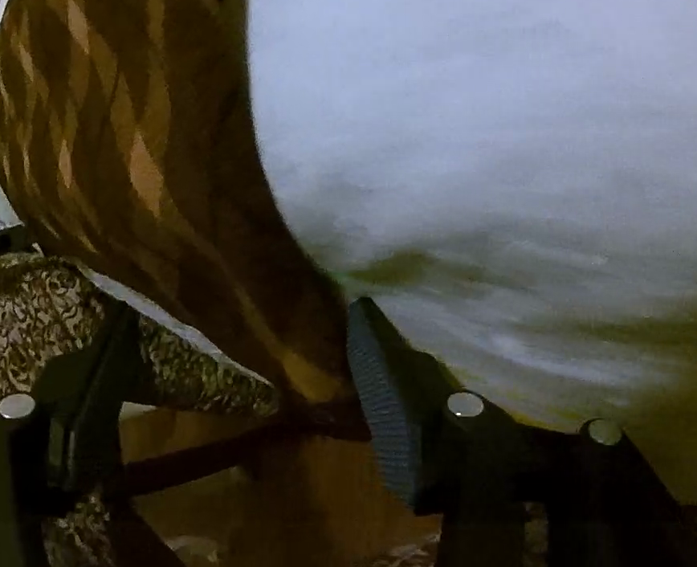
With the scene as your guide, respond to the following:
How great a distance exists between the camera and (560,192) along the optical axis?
0.06 m

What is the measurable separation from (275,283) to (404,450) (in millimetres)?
52

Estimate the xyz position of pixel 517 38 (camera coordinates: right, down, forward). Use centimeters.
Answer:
(2.3, -2.9, 5.4)

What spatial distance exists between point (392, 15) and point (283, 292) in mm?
68

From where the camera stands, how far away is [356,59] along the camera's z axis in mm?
73

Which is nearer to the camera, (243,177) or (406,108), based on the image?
(406,108)

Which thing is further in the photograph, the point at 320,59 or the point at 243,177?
the point at 243,177

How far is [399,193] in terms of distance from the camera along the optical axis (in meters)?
0.08

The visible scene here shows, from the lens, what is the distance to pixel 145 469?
1.629ft

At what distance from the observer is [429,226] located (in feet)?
0.25

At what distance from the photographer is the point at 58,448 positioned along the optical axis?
0.07m

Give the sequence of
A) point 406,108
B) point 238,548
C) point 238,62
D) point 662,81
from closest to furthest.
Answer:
point 662,81, point 406,108, point 238,62, point 238,548

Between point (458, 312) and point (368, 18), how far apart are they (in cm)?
5.4

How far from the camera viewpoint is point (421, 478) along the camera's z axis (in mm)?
75

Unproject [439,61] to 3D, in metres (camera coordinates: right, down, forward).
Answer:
(0.014, -0.030, 0.063)

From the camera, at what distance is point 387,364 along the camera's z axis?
9.6cm

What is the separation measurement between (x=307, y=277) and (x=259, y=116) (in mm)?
38
